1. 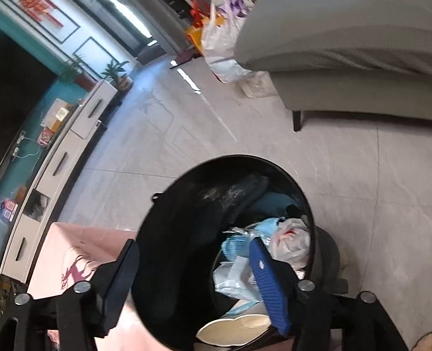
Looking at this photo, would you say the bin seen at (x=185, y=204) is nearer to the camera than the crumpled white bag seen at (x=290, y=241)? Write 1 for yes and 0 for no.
0

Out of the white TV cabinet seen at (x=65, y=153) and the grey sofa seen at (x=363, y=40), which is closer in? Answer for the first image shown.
Should be the grey sofa.

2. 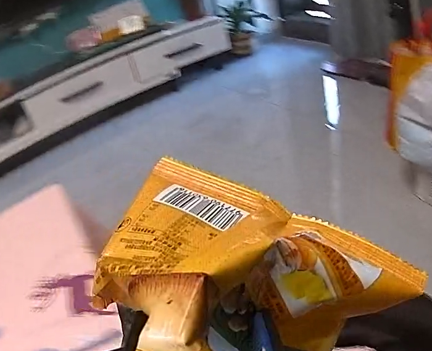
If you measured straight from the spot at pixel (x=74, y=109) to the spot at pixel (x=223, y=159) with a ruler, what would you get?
The distance is about 960 millimetres.

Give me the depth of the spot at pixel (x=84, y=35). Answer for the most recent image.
Estimated at 2035 millimetres.

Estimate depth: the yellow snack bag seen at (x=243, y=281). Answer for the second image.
Somewhere near 100 millimetres.

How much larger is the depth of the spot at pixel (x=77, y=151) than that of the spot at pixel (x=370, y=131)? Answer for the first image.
Around 1126 millimetres deeper.

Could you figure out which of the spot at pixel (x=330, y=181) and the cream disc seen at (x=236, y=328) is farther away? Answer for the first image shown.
The spot at pixel (x=330, y=181) is the more distant one.

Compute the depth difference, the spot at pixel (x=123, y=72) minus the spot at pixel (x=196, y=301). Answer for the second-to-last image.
1929 millimetres, approximately.

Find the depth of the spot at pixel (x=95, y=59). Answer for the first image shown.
That's 2015 millimetres.

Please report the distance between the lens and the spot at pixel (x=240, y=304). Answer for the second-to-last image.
Depth: 260 millimetres.

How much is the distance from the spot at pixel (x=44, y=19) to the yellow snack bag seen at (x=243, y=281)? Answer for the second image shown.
The distance is about 2237 millimetres.

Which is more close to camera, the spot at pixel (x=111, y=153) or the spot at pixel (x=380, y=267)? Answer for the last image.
the spot at pixel (x=380, y=267)

